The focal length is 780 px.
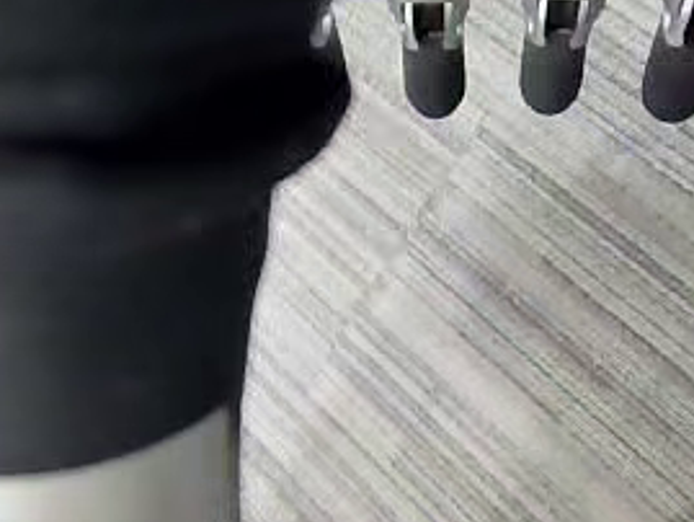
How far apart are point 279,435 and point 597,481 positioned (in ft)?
0.925

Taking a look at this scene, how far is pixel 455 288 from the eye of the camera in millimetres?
624

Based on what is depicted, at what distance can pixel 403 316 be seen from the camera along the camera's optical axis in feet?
2.122

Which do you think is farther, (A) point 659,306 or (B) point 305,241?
(B) point 305,241

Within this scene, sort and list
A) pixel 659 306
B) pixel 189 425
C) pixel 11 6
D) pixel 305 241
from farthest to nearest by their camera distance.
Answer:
1. pixel 305 241
2. pixel 659 306
3. pixel 189 425
4. pixel 11 6

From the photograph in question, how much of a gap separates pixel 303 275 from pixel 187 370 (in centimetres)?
62.1

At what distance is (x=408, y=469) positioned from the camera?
0.649 metres

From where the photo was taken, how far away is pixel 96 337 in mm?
64

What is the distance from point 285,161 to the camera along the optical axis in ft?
0.209

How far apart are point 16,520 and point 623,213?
54.1cm

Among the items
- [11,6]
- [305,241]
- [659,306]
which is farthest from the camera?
[305,241]

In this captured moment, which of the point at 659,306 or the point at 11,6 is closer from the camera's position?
the point at 11,6

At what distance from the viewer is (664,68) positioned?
19.6cm

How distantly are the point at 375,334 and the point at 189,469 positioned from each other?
0.585 m

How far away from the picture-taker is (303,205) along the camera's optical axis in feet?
2.245

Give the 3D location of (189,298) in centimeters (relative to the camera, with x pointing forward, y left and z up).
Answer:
(6.7, 1.3, -0.3)

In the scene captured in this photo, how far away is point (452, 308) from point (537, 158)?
13.7 cm

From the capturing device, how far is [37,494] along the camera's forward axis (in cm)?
7.2

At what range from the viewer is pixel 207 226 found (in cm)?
6.3

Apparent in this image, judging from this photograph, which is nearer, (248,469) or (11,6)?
(11,6)

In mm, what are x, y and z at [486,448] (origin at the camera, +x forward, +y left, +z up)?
(616, -112, -149)

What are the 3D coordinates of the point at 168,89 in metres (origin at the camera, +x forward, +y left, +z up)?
(0.056, 0.012, 0.012)
